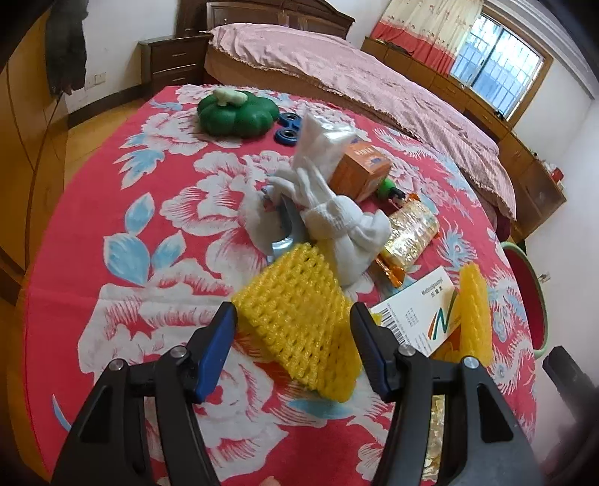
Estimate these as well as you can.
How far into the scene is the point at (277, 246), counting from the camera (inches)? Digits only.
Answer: 5.4
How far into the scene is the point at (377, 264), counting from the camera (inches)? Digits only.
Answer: 6.2
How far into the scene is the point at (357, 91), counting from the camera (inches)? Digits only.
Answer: 28.8
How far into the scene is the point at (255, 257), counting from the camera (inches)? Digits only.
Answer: 5.8
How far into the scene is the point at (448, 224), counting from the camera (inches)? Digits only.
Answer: 9.2
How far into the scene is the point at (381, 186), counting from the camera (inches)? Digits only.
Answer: 7.9
